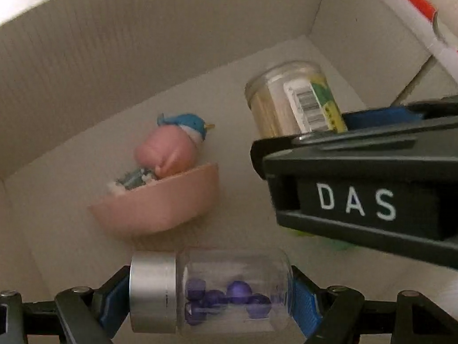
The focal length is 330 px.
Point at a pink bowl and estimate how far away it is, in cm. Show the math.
Location: (159, 206)
Edges: (100, 224), (218, 186)
Apparent span = √((218 - 100)² + (224 - 186)²) = 124 px
Real span ≈ 6.6 cm
Distance = focal length × real span / apparent span = 330 × 6.6 / 124 = 17.6 cm
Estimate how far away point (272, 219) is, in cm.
20.1
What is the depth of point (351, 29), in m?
0.205
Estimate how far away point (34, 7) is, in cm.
11.6
